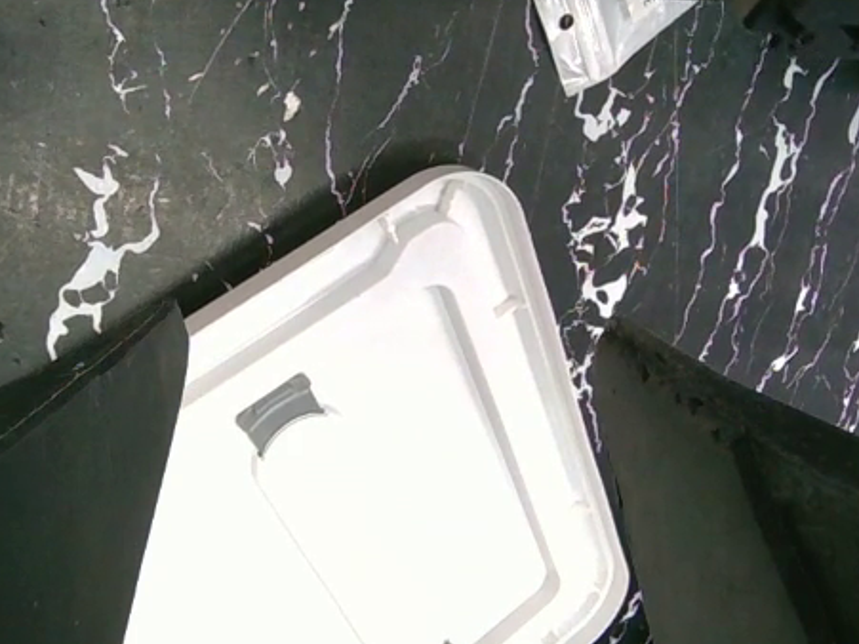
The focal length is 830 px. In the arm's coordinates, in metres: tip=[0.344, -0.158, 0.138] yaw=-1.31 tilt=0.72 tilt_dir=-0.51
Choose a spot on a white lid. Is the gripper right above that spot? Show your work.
White lid: at (391, 543)
Spot straight below the gripper: (178, 153)
Offset right in the picture ≈ 0.072 m
Offset up in the picture ≈ -0.181 m
Picture right, in the arm's axes = (cos(yaw), sin(yaw)) = (cos(-1.31), sin(-1.31)) = (0.258, -0.966)
Picture up, in the arm's axes = (-sin(yaw), cos(yaw)) = (0.966, 0.258)
Move = offset right * picture right + offset up * picture up = 0.072 * (0.258, -0.966) + (-0.181) * (0.966, 0.258) = (-0.156, -0.116) m
New position = tip + move = (0.344, -0.158) + (-0.156, -0.116) = (0.188, -0.274) m
Distance to move = sqrt((-0.156)^2 + (-0.116)^2) = 0.194 m
Lined up (within 0.02 m)? 0.194 >= 0.02, so no
